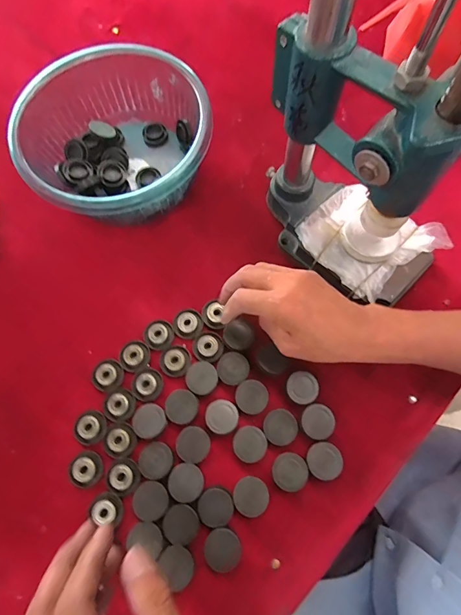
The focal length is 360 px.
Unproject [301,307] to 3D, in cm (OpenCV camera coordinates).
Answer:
(6.0, 0.0, 30.5)

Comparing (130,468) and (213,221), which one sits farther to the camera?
(213,221)

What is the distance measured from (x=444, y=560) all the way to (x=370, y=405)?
0.456 feet

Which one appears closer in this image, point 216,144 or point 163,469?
point 163,469

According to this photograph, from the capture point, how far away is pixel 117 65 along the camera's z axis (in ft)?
1.378

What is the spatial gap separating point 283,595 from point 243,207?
40.4 cm

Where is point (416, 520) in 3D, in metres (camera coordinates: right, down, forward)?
(0.196, 0.225, 0.384)

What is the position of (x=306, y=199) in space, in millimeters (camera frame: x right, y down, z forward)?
(87, -124, 413)

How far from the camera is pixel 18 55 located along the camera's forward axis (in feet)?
1.738

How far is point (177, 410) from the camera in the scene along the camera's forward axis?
362 mm

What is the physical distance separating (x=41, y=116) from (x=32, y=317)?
0.758 ft

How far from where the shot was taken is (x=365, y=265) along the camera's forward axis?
0.379 metres

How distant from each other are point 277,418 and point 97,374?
0.626 ft

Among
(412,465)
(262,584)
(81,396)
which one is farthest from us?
(412,465)

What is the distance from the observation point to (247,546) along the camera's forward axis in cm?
33.5

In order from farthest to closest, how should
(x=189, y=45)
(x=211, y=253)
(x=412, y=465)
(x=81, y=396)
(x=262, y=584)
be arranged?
1. (x=189, y=45)
2. (x=412, y=465)
3. (x=211, y=253)
4. (x=81, y=396)
5. (x=262, y=584)

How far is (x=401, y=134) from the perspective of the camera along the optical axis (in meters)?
0.247

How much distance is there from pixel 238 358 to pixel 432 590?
0.841 feet

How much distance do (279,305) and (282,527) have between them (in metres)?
0.210

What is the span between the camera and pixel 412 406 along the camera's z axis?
374 millimetres

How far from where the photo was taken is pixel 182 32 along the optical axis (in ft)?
1.772

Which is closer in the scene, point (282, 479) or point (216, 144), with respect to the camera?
point (282, 479)

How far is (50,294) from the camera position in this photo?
0.410 meters
